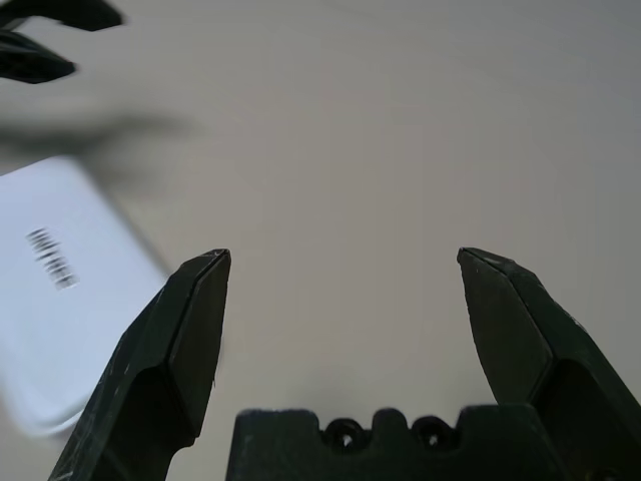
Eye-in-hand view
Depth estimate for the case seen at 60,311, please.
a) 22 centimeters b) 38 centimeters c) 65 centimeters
a
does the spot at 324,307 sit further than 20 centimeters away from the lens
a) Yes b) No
a
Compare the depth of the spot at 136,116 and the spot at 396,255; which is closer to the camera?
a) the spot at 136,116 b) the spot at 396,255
b
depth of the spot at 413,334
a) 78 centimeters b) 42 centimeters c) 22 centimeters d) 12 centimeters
c
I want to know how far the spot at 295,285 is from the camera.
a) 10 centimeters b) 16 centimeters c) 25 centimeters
c
